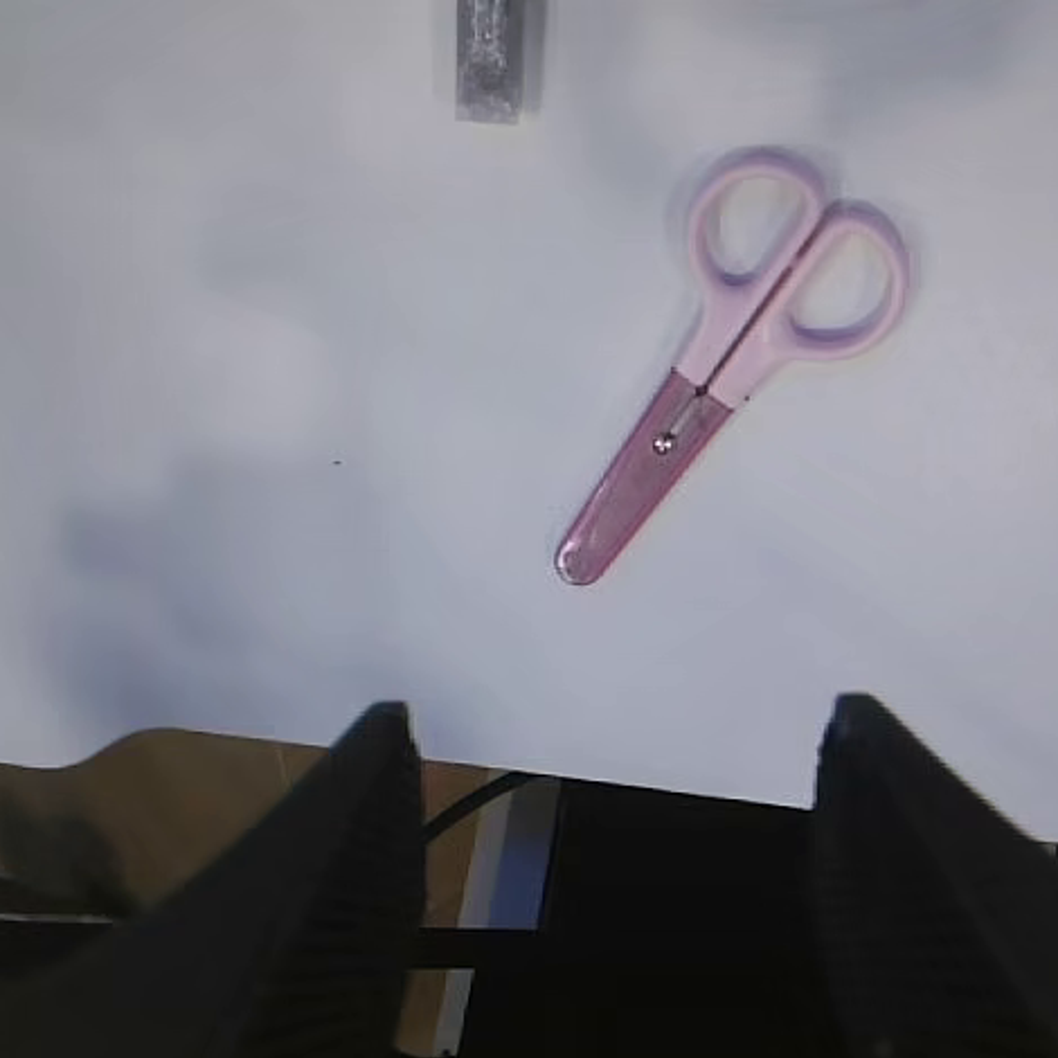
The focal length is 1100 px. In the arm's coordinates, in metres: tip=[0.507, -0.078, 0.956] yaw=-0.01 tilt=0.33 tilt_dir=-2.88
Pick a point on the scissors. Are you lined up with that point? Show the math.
Scissors: pixel (734, 352)
Going straight down, the gripper lands at: (811, 287)
Error right in the image ~ -0.017 m
Error up in the image ~ -0.017 m
Image right, in the arm's axes = (cos(yaw), sin(yaw)) = (cos(-0.01), sin(-0.01)) = (1.000, -0.010)
Image up, in the arm's axes = (-sin(yaw), cos(yaw)) = (0.010, 1.000)
Move = error right * image right + error up * image up = -0.017 * (1.000, -0.010) + (-0.017) * (0.010, 1.000) = (-0.017, -0.017) m
Target = tip + move = (0.507, -0.078) + (-0.017, -0.017) = (0.490, -0.095) m
Length of the move = sqrt((-0.017)**2 + (-0.017)**2) = 0.024 m
Lined up (within 0.02 m)? 0.024 >= 0.02, so no
